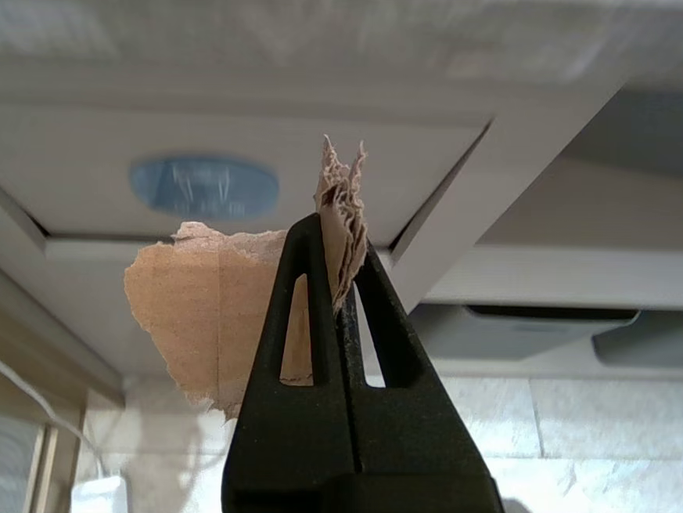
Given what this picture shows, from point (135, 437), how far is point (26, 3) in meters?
0.917

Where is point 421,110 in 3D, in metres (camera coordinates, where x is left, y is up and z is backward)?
(-0.039, 0.074, -0.263)

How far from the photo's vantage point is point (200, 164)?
30.2 cm

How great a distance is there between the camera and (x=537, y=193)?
664 mm

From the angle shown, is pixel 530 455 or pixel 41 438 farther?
pixel 530 455

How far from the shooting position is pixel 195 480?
35.25 inches

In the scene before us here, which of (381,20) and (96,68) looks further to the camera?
(96,68)

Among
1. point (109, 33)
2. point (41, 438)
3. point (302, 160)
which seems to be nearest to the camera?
point (109, 33)

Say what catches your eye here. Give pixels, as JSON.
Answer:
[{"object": "torn tan paper scrap", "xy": [206, 311]}]

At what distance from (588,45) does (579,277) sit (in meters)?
0.495

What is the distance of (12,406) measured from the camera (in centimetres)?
65.0

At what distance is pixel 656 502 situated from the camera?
99.8 centimetres

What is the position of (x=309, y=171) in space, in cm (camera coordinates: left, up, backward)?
(2.1, 5.4, -31.9)

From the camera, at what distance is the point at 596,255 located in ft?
2.104

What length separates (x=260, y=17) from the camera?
15.5 cm

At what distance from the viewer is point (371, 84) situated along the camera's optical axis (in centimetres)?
24.1

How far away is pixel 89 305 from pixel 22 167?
28.4 cm
